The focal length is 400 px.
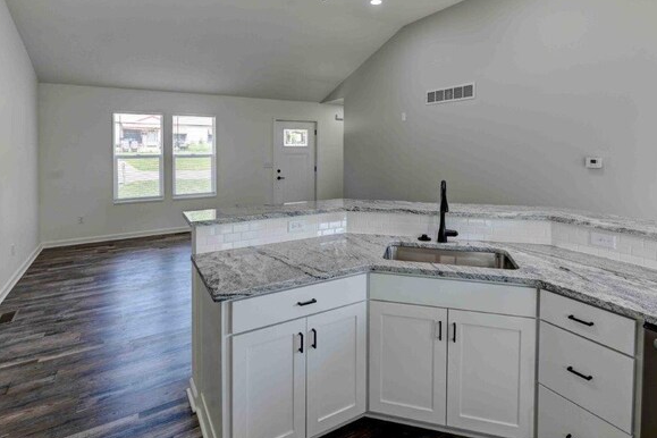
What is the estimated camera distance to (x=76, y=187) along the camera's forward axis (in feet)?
20.7

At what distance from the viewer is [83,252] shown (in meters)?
5.76

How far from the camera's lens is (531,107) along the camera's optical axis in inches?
174

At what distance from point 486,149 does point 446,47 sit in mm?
1491

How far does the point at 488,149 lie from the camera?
16.2ft

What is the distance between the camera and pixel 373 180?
6.77m

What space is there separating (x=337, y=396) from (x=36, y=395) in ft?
5.86

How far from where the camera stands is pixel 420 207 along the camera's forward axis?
8.80 ft

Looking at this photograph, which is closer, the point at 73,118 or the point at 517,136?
the point at 517,136

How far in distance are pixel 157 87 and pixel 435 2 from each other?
15.1ft

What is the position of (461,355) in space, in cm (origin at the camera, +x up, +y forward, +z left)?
(-63, 187, -62)

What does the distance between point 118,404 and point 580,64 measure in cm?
478

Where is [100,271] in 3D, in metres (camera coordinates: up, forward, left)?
(-0.63, 4.80, 2.74)

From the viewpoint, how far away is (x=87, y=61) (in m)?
5.47

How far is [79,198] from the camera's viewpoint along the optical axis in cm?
636

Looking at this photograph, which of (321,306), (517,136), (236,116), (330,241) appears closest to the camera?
(321,306)

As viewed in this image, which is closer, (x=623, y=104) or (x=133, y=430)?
(x=133, y=430)

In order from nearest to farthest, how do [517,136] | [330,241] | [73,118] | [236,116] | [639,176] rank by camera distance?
[330,241] → [639,176] → [517,136] → [73,118] → [236,116]

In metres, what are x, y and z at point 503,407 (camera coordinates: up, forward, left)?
(-0.86, 1.85, -0.80)

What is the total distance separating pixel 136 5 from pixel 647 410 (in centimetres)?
530

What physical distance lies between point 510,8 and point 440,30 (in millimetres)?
984

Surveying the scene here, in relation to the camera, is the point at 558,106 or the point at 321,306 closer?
the point at 321,306

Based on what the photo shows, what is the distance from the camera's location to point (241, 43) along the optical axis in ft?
18.3
